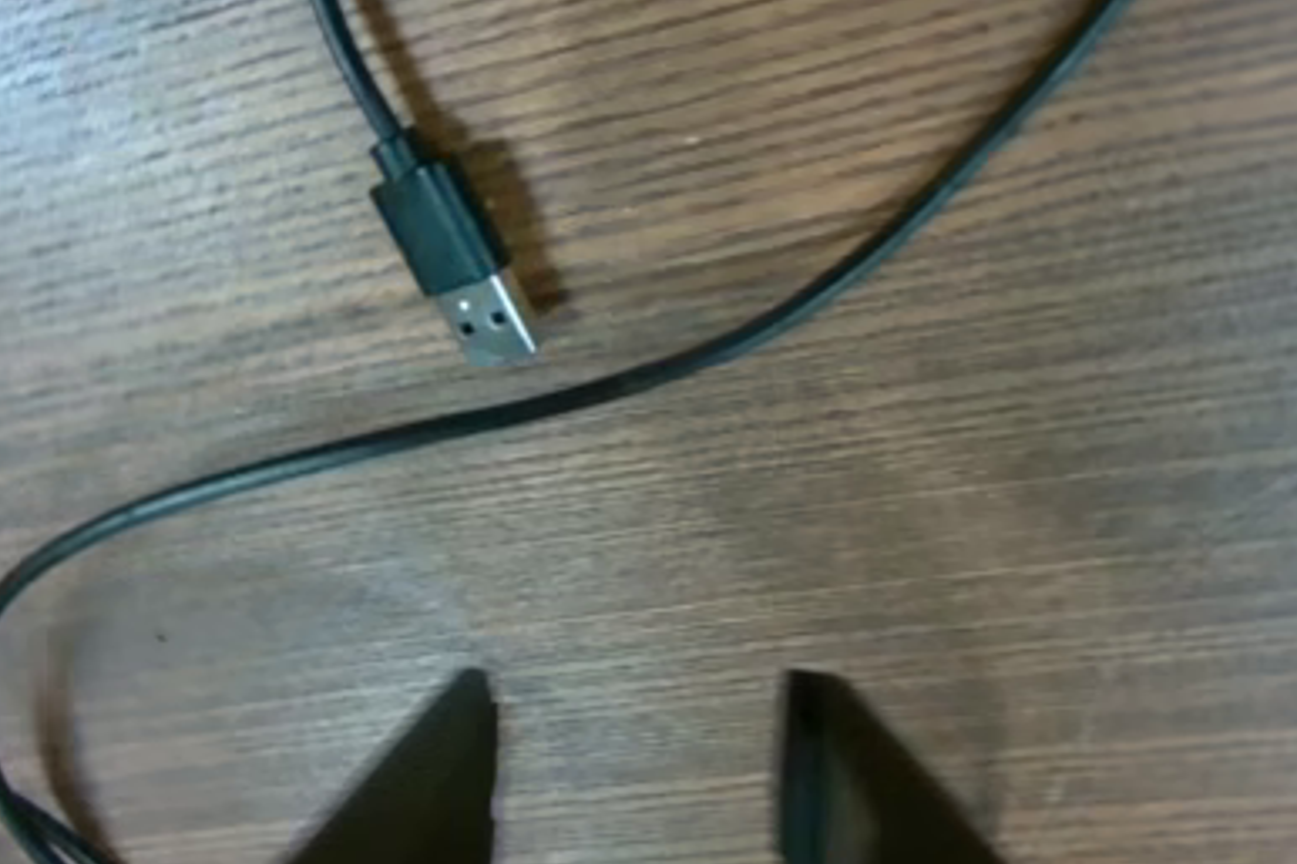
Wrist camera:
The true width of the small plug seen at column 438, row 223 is 12 millimetres.
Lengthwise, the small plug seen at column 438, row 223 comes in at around 35 millimetres.
